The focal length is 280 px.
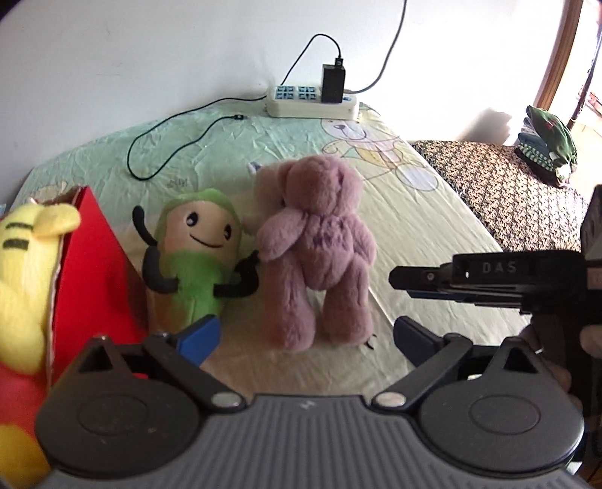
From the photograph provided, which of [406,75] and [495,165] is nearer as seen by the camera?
[406,75]

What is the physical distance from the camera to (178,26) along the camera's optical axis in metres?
0.336

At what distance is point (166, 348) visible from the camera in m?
0.081

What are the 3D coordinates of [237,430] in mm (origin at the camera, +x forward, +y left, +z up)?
(48, 15, -38)

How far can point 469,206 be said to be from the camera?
549 millimetres

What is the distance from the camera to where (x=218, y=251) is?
0.208 metres

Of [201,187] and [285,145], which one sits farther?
[285,145]

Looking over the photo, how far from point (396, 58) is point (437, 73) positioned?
149 mm

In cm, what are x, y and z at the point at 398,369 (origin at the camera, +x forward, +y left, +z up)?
(20.8, -7.2, -9.9)

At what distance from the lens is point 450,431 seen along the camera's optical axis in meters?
0.045

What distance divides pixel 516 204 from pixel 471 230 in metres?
0.432

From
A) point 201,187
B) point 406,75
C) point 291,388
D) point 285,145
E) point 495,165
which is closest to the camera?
point 291,388

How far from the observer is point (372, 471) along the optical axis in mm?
38

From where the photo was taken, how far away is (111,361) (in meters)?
0.064

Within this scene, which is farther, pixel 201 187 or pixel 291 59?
pixel 291 59

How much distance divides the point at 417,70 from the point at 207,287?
702 mm

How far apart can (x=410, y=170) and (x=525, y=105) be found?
3.085 ft

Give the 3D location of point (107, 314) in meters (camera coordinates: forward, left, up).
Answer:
(0.140, 0.129, -0.041)

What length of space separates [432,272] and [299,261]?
93mm

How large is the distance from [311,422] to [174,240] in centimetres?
18.1

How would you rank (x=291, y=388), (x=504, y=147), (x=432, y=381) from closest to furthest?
(x=432, y=381)
(x=291, y=388)
(x=504, y=147)

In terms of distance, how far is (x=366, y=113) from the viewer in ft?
1.601

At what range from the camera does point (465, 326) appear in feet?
0.769
